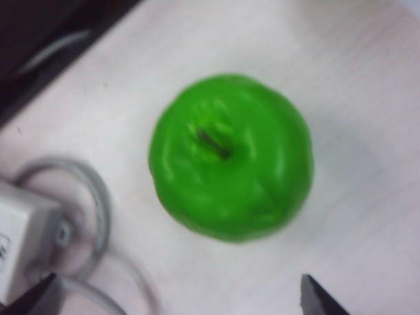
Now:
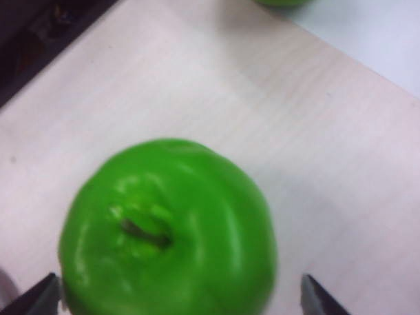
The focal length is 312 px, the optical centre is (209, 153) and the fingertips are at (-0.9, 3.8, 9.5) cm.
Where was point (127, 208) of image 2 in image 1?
[199, 125]
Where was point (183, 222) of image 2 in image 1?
[240, 138]
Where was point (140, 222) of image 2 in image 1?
[210, 134]
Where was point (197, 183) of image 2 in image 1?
[253, 106]
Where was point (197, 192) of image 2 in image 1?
[253, 115]
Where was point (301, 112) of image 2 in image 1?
[356, 64]
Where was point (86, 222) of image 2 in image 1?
[169, 135]
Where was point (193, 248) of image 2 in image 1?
[247, 153]
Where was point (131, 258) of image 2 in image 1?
[202, 162]
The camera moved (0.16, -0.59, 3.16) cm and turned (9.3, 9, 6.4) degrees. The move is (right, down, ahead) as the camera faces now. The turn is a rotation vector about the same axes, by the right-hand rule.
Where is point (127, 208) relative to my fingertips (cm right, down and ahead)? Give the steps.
Same point in image 1: (199, 125)
Lens distortion: small
With the camera's turn undone = (199, 125) rotated by (-9.3, -9, -6.4) degrees = (149, 180)
Parallax in y = 180 - 208 = -28 px
Pixels from centre = 180 - 153 = 27 px
Depth = (focal length * move down - pixels from centre * move ahead) / parallax = (312 * (-0.59) - 27 * 3.16) / (-28) = (-184.08 - 85.32) / (-28) = -269.4 / (-28) = 9.6 cm
Right of the camera = (x - centre x) * depth / focal length = (127 - 209) * 9.6 / 312 = -2.5 cm
Down from the camera = (y - centre y) * depth / focal length = (208 - 153) * 9.6 / 312 = 1.7 cm
From the fingertips = (right, down, depth) - fingertips = (-2.5, 1.7, 9.6) - (-0.9, 3.8, 9.5) = (-1.6, -2.1, 0.1) cm
Would closing now pinch that exact spot? maybe
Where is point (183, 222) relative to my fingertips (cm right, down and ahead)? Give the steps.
Same point in image 1: (240, 138)
Lens distortion: small
With the camera's turn undone = (240, 138) rotated by (-9.3, -9, -6.4) degrees = (192, 188)
Parallax in y = 188 - 222 = -34 px
Pixels from centre = 188 - 153 = 35 px
Depth = (focal length * move down - pixels from centre * move ahead) / parallax = (312 * (-0.59) - 35 * 3.16) / (-34) = (-184.08 - 110.6) / (-34) = -294.68 / (-34) = 8.7 cm
Right of the camera = (x - centre x) * depth / focal length = (183 - 209) * 8.7 / 312 = -0.7 cm
Down from the camera = (y - centre y) * depth / focal length = (222 - 153) * 8.7 / 312 = 1.9 cm
From the fingertips = (right, down, depth) - fingertips = (-0.7, 1.9, 8.7) - (-0.9, 3.8, 9.5) = (0.2, -1.9, -0.8) cm
Would closing now pinch that exact spot? no
